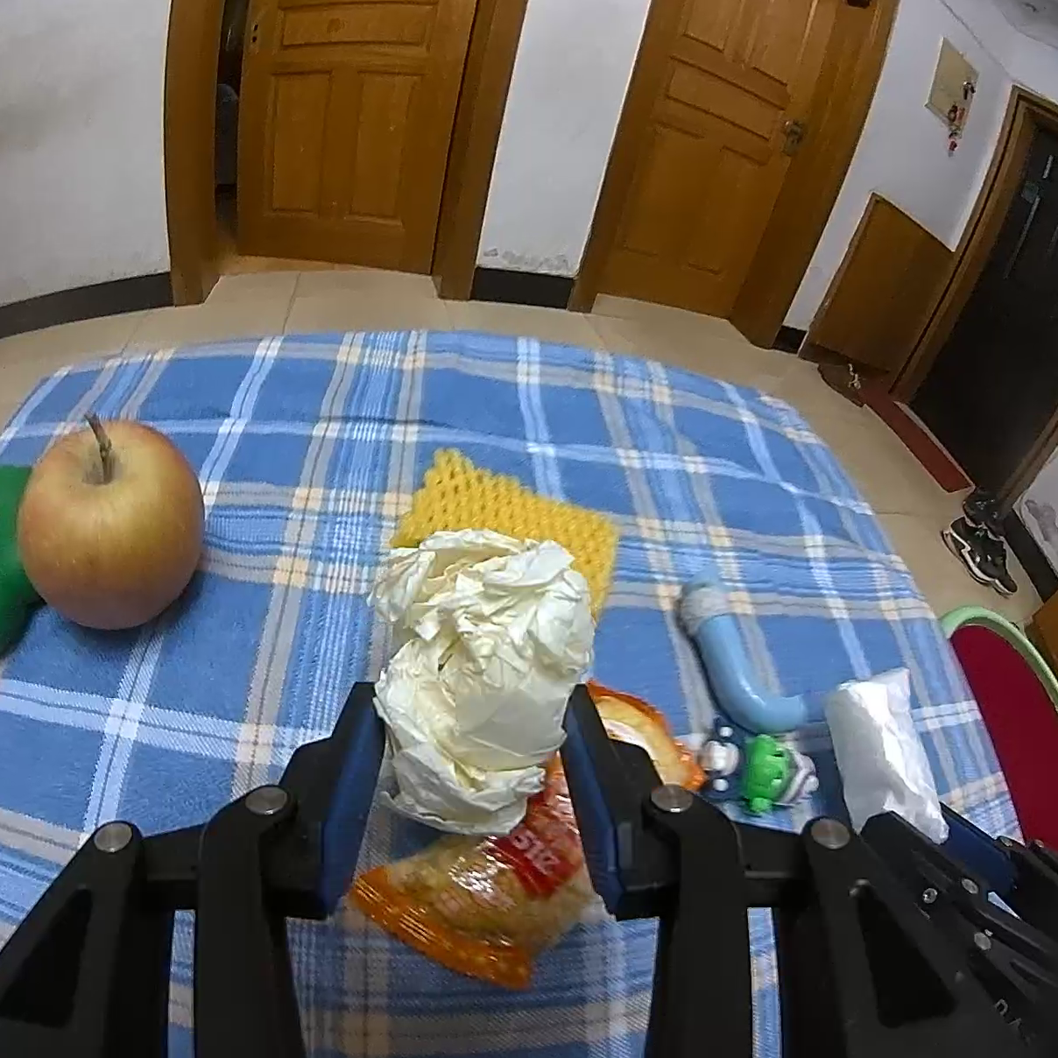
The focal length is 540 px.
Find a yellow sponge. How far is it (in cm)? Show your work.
Position in the image: (456, 497)
Opposite edges: (415, 494), (613, 564)
Size in pixels = sqrt((613 - 415)^2 + (564 - 494)^2) = 210 px
True size ≈ 8.0 cm
Depth = focal length * true size / size in pixels = 540 * 8.0 / 210 = 20.6 cm
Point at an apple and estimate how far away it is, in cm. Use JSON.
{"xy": [111, 504], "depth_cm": 13.1}
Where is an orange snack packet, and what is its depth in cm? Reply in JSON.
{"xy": [476, 903], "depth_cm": 11.4}
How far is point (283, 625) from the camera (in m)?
0.17
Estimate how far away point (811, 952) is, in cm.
4.6
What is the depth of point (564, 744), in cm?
10.6
